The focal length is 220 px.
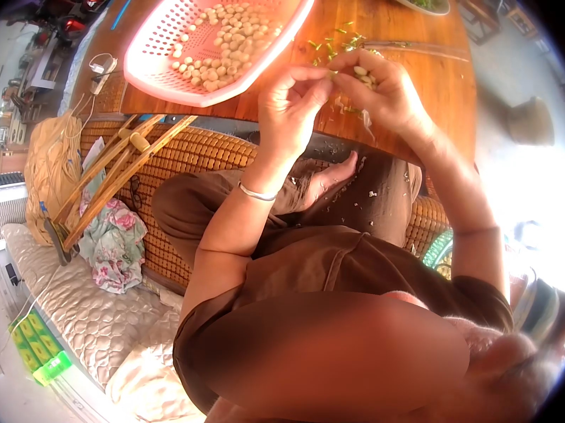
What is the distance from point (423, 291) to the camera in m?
0.220

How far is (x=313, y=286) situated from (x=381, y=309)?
9.0cm

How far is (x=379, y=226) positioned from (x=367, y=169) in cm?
14.5

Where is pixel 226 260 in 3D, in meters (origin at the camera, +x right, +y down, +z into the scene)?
(-0.087, 0.077, 0.325)

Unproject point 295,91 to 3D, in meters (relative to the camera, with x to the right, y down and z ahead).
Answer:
(0.019, -0.150, 0.241)

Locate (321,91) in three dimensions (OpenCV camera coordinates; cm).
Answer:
(4.5, -13.2, 21.1)

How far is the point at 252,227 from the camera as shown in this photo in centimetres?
33.8

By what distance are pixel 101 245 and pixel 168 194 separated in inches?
18.91

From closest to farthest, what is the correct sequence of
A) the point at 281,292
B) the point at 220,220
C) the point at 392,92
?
the point at 392,92 → the point at 281,292 → the point at 220,220

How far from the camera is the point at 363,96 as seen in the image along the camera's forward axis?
0.637 ft

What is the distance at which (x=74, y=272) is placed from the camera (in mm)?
540

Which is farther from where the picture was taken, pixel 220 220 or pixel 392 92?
pixel 220 220

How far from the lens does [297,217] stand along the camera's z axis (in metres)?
0.539

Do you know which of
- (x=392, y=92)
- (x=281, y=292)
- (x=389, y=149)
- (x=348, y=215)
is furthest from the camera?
(x=348, y=215)

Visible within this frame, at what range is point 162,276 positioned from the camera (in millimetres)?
641

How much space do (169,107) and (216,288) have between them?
307 millimetres

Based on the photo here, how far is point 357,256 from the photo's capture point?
0.969 ft

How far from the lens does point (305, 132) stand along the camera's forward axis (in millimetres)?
239

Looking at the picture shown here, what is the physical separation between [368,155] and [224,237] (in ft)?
1.296

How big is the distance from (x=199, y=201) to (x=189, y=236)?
80 millimetres

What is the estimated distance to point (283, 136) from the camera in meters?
0.233

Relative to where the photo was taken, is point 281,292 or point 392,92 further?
point 281,292
